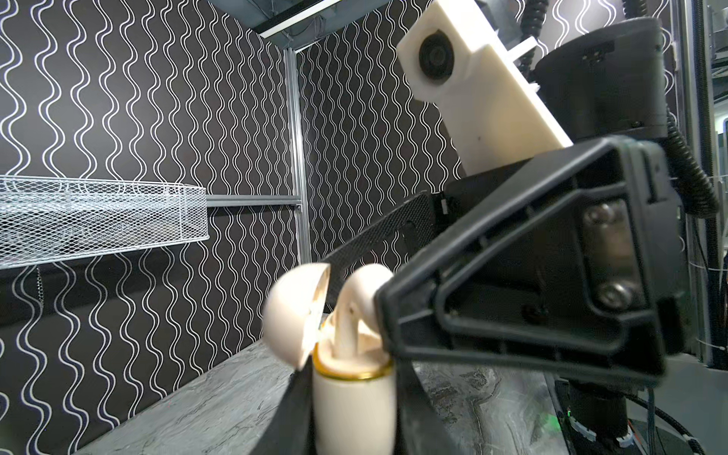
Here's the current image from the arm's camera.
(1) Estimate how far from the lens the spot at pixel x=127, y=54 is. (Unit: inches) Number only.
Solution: 22.2
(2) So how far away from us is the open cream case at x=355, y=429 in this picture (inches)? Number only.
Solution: 2.3
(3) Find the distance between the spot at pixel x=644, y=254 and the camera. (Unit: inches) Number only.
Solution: 2.8
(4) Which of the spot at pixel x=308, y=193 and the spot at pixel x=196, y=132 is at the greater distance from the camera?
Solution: spot at pixel x=308, y=193
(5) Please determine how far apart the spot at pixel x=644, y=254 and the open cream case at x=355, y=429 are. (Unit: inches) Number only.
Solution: 3.5
